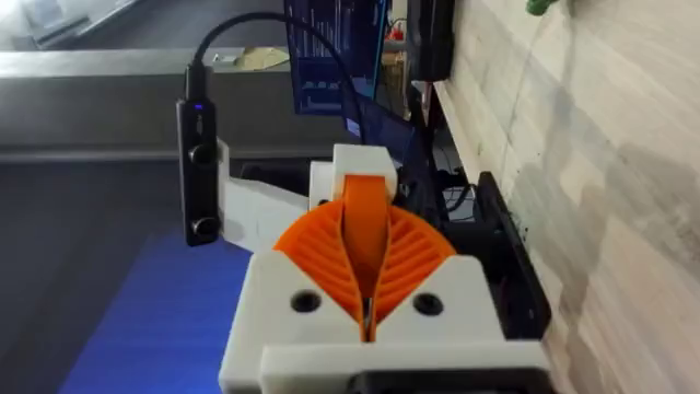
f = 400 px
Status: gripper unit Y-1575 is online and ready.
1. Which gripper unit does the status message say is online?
The unit that is online is Y-1575.
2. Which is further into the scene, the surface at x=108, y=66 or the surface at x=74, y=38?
surface at x=74, y=38
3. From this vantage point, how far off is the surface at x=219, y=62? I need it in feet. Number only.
10.4
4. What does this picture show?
A sideways view from a gripper with orange ribbed fingers and white parts, facing a pale wood-grain surface, a dark screen, black equipment and a blue area.
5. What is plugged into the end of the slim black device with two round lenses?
A black cable.
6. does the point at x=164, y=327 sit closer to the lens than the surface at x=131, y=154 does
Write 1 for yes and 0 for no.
1
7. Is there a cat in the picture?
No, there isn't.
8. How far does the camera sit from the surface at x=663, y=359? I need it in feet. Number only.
0.7
